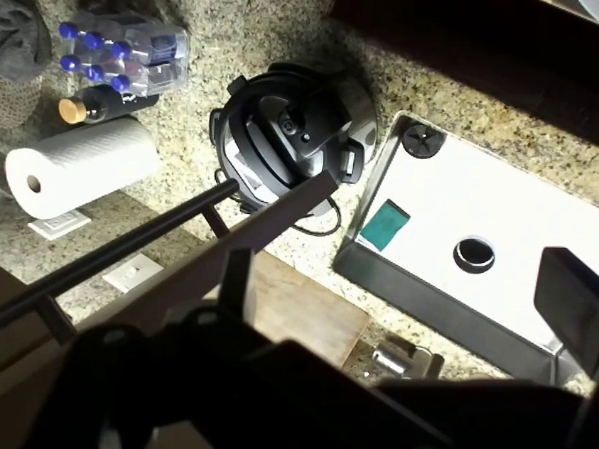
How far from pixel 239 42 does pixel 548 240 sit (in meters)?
0.754

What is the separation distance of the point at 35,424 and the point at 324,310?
1085 mm

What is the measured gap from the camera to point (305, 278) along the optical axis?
121.2 centimetres

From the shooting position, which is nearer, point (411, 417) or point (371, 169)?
point (411, 417)

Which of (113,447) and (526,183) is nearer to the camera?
(113,447)

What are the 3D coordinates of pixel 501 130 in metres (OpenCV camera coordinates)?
(0.346, -0.162, 0.890)

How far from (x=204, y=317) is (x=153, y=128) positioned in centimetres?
120.3

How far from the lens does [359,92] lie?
91.1 centimetres

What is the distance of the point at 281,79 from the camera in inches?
31.00

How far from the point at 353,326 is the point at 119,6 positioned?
0.862 m

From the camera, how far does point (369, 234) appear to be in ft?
4.197

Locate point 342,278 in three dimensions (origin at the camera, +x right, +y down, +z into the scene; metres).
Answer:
(0.097, 0.123, 1.184)

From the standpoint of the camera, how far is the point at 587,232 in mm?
1041

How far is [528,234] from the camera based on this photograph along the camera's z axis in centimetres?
110.3

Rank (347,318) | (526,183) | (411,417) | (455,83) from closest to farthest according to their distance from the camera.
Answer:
(411,417) < (455,83) < (526,183) < (347,318)

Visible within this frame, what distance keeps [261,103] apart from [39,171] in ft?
1.802

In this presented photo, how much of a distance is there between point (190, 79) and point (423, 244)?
0.652 metres

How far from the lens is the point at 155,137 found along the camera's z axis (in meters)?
1.255

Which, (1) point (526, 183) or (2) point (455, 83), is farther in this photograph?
(1) point (526, 183)

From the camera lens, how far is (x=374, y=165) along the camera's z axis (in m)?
1.068

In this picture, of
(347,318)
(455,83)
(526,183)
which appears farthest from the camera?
(347,318)

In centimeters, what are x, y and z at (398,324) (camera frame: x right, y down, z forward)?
(22.1, 22.3, 116.7)

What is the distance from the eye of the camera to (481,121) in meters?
0.898
